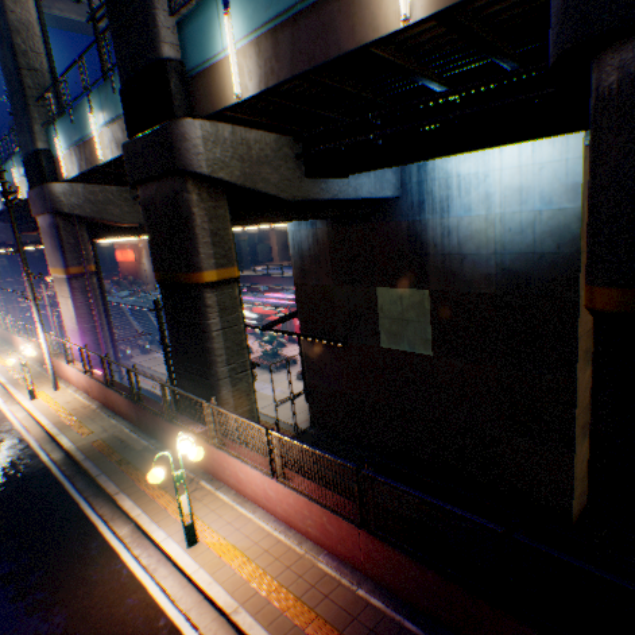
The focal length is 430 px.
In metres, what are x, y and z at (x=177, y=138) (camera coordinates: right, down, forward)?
(-3.76, -4.86, 12.15)

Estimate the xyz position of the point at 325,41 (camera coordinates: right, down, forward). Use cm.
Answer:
(19, -547, 861)

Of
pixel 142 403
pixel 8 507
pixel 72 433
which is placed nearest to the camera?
pixel 8 507

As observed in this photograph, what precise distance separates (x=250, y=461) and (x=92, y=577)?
3628 millimetres

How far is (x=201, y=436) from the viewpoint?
11430 mm

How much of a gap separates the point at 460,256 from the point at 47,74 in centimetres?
2172

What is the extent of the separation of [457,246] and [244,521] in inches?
499

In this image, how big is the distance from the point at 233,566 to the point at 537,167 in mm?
14579

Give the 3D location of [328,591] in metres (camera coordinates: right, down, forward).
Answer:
(0.21, 4.76, 7.47)

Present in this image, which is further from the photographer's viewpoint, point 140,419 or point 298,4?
point 140,419

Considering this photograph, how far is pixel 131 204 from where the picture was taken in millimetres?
24704

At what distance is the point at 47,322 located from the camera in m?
72.7

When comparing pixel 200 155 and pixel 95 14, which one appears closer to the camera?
pixel 200 155

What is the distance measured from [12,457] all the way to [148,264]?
4756 centimetres

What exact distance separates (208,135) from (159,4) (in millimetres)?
3419

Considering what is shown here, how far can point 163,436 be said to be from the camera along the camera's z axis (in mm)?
13543

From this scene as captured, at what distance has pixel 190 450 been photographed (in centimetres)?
868

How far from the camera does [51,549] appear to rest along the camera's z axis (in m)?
9.97

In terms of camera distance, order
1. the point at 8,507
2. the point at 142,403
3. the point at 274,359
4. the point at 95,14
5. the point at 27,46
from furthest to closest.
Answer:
the point at 274,359, the point at 27,46, the point at 95,14, the point at 142,403, the point at 8,507

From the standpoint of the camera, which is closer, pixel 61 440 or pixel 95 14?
pixel 61 440

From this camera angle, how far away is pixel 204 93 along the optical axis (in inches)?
476

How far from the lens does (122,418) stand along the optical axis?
52.9 ft

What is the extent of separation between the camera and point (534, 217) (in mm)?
14527
